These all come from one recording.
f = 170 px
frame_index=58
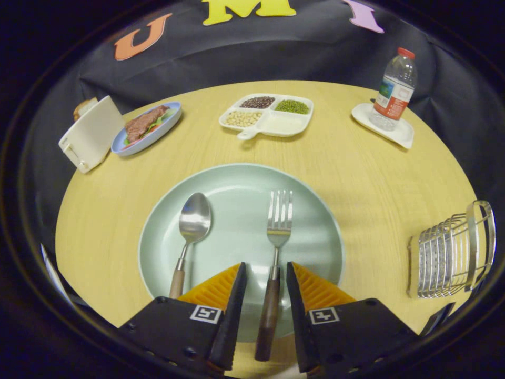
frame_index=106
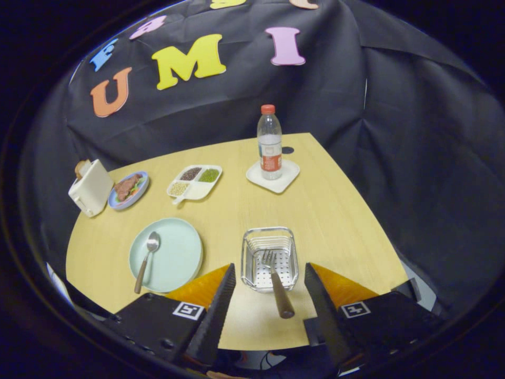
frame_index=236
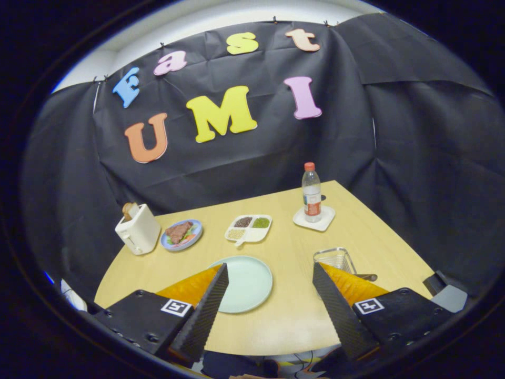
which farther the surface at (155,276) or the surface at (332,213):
The surface at (332,213)
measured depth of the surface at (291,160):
0.935 meters
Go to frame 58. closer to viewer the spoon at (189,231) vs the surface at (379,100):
The spoon at (189,231)
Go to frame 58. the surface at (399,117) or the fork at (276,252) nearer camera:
The fork at (276,252)
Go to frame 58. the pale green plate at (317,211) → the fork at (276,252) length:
0.059 meters
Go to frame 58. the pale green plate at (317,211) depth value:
0.148 meters
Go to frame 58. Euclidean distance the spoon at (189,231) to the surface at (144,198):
0.111 meters
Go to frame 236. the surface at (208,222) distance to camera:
0.730 meters
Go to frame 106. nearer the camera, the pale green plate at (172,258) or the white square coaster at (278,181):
The pale green plate
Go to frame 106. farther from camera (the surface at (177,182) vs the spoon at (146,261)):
The surface at (177,182)
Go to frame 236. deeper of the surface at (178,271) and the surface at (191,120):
The surface at (191,120)
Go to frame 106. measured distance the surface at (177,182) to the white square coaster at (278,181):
0.316 meters
